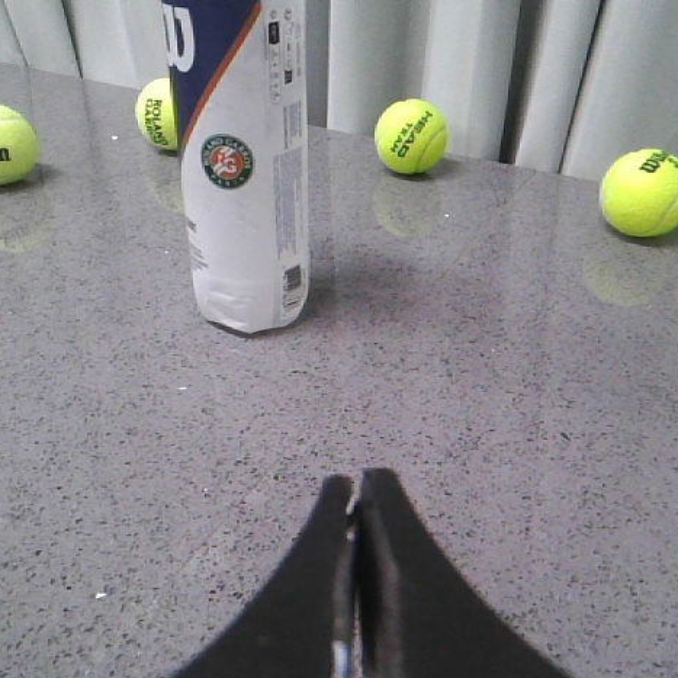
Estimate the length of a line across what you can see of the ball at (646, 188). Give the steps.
Real size: about 6.6 cm
Edges: (646, 148), (646, 235)
Size in the image = 235 - 148 = 87 px
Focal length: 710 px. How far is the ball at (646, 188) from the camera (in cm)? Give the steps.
Distance = focal length * real size / size in the image = 710 * 6.6 / 87 = 53.9 cm
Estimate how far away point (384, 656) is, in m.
0.069
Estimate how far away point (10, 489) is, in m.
0.340
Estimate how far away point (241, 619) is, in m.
0.076
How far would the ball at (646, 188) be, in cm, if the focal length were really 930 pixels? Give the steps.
Distance = focal length * real size / size in the image = 930 * 6.6 / 87 = 70.6 cm
